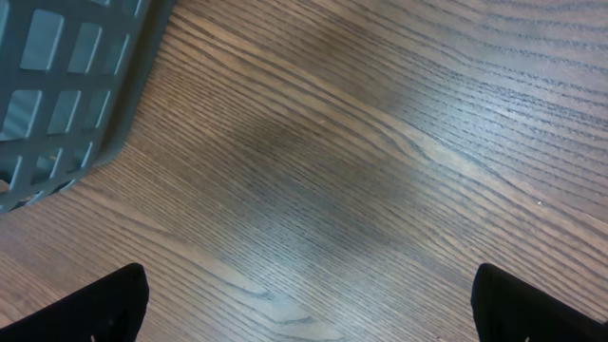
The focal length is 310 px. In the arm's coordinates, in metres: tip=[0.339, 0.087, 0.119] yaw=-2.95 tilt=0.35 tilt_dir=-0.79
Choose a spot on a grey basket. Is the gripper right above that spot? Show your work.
Grey basket: at (53, 77)
Going straight down, the gripper lands at: (340, 189)
Error right in the picture ≈ -0.136 m
Error up in the picture ≈ 0.069 m
Picture right, in the arm's axes = (cos(yaw), sin(yaw)) = (cos(-2.95), sin(-2.95)) = (-0.982, -0.190)
Picture up, in the arm's axes = (-sin(yaw), cos(yaw)) = (0.190, -0.982)
Move = error right · picture right + error up · picture up = -0.136 · (-0.982, -0.190) + 0.069 · (0.190, -0.982) = (0.147, -0.042) m
New position = tip + move = (0.339, 0.087) + (0.147, -0.042) = (0.486, 0.045) m
Length of the move = √(0.147² + (-0.042)²) = 0.153 m
Lined up (within 0.02 m)? 0.153 ≥ 0.02, so no
